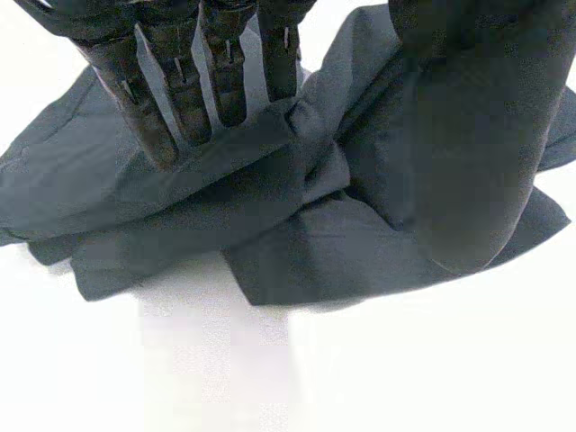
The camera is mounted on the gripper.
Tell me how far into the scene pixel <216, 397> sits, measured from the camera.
165 millimeters

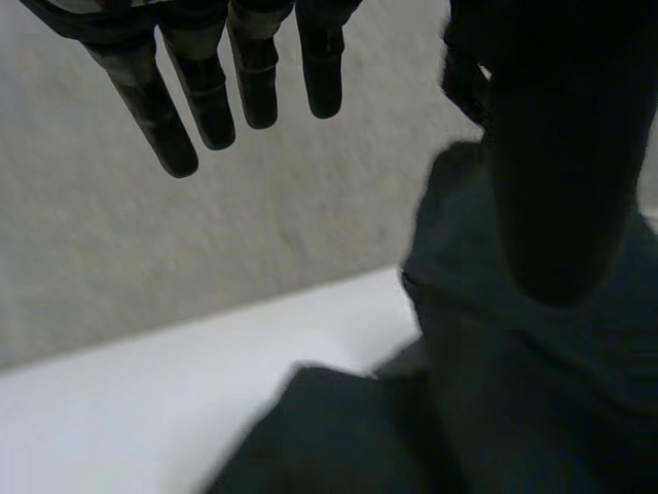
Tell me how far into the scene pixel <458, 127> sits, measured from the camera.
819 millimeters

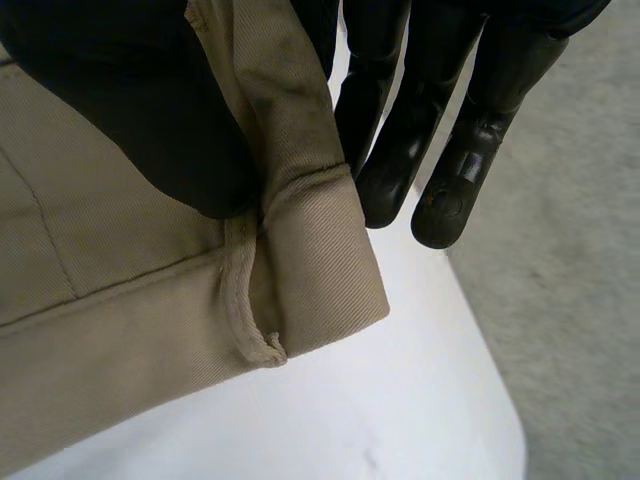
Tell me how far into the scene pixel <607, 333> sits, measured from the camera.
535 millimeters

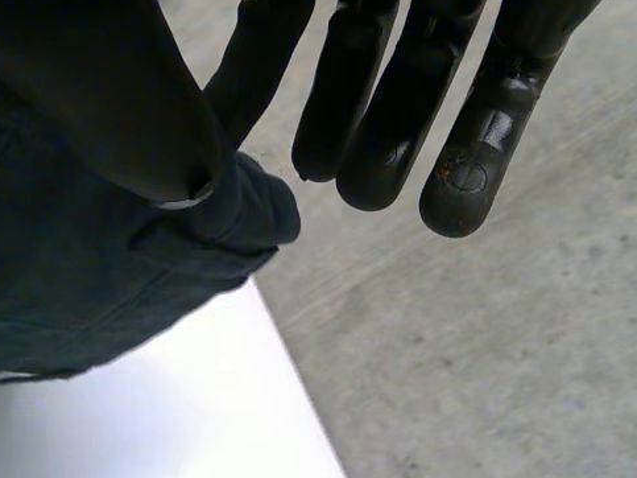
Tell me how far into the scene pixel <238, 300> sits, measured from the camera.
619 millimeters

